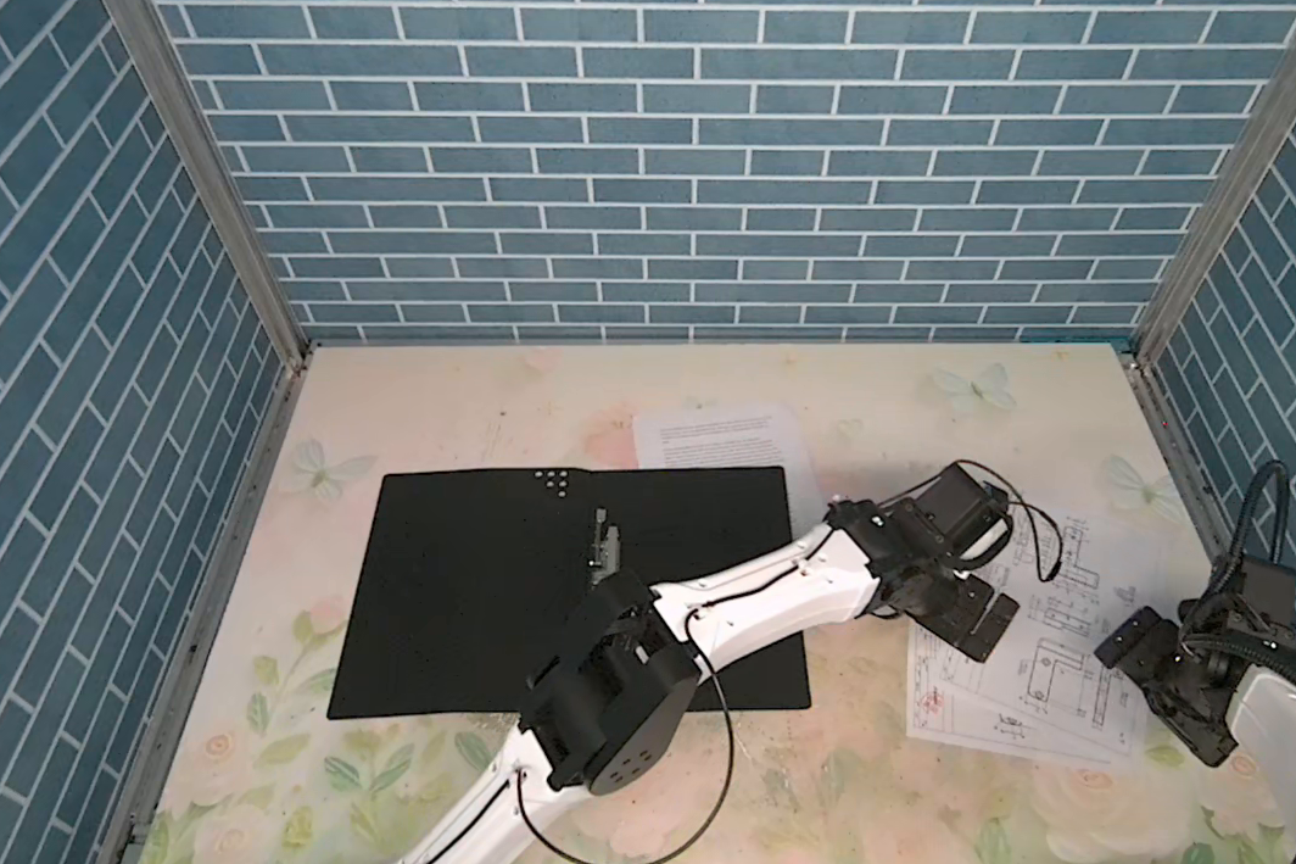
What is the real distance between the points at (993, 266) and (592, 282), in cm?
53.3
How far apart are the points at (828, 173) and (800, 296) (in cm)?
19.6
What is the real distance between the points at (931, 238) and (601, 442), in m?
0.495
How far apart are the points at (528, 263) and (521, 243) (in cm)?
3.1
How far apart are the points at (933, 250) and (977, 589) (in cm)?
51.2
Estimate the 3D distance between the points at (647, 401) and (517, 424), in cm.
17.1
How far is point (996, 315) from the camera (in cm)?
125.4
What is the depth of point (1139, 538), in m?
1.061
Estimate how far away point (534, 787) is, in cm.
59.9
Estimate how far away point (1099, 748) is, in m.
0.889
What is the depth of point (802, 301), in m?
1.232
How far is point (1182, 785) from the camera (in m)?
0.860
